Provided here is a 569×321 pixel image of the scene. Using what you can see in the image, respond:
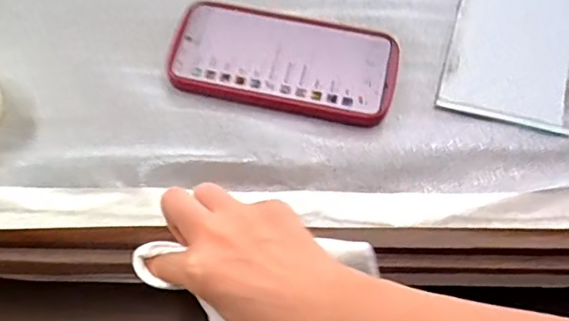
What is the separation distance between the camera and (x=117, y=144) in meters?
0.39

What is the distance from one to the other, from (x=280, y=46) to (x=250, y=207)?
15.9cm

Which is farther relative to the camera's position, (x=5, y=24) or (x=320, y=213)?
(x=5, y=24)

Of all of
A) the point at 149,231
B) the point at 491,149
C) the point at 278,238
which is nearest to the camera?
the point at 278,238

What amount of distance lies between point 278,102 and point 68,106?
159mm

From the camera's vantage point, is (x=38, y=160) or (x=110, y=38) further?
(x=110, y=38)

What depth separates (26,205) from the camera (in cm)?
36.8

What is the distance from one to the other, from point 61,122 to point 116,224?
0.314 ft

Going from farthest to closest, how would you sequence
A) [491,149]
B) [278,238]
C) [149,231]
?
[491,149] > [149,231] > [278,238]

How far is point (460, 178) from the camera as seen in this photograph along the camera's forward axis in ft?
1.31

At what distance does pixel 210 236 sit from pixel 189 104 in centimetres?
13.6

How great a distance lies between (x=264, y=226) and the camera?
31.2 centimetres

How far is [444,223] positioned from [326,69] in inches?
5.62

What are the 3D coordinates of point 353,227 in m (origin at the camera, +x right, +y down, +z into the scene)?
(0.046, 0.047, 0.378)

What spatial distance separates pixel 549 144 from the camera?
1.372ft

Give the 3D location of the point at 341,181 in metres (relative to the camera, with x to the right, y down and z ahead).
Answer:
(0.038, 0.016, 0.386)

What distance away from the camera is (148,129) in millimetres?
396

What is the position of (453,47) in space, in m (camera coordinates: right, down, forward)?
(0.130, -0.086, 0.461)

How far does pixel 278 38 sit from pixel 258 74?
0.04 m

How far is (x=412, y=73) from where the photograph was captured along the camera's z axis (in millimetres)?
443

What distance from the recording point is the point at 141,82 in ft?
1.38

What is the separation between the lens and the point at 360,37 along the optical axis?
44.5cm

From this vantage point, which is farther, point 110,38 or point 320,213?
point 110,38
